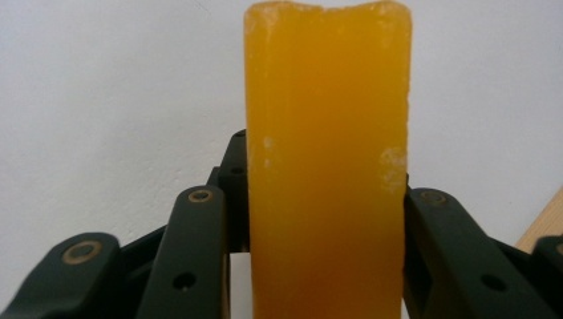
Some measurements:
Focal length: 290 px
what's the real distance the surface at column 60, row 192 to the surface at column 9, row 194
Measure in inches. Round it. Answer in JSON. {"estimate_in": 1}
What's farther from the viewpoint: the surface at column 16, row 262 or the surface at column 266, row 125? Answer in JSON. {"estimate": "surface at column 16, row 262"}
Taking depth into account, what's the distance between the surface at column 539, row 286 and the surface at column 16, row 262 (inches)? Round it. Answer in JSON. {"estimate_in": 9}
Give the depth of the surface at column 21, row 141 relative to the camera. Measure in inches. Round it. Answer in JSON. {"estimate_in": 6}
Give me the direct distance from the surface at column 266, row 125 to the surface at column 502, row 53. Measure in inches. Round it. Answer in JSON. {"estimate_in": 7}
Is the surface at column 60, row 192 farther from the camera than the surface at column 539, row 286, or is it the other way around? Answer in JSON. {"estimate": "surface at column 60, row 192"}
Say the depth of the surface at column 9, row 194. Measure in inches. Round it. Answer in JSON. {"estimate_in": 6}
